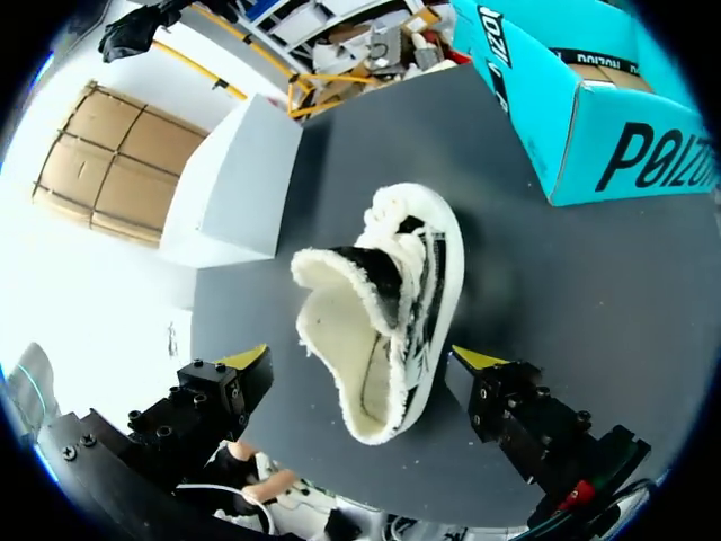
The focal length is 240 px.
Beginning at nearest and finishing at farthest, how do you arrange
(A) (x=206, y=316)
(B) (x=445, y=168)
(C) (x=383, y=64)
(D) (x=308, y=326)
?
(D) (x=308, y=326)
(B) (x=445, y=168)
(A) (x=206, y=316)
(C) (x=383, y=64)

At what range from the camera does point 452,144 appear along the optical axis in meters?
0.26

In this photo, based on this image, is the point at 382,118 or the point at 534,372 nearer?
the point at 534,372

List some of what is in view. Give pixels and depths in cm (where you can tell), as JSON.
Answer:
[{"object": "shoe", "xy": [394, 306], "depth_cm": 14.5}, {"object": "teal shoebox", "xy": [586, 102]}]

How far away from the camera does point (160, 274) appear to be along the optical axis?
1.01 metres

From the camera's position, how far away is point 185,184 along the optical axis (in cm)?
48.7

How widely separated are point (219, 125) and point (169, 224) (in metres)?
0.29

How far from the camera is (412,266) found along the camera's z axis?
0.563 ft

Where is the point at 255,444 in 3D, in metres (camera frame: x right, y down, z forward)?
(-0.203, 0.338, 0.331)

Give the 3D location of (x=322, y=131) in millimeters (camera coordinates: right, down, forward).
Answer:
(-74, -262, 402)

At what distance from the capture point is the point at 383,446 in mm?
219

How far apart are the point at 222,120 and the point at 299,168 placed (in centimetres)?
159.4

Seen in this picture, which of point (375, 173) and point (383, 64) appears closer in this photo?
point (375, 173)

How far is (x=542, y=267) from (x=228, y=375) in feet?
0.82

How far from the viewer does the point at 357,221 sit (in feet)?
1.01

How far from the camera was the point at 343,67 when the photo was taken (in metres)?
1.63

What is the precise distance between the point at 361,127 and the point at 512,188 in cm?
26.0

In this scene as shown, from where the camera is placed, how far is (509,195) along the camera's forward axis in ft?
0.69
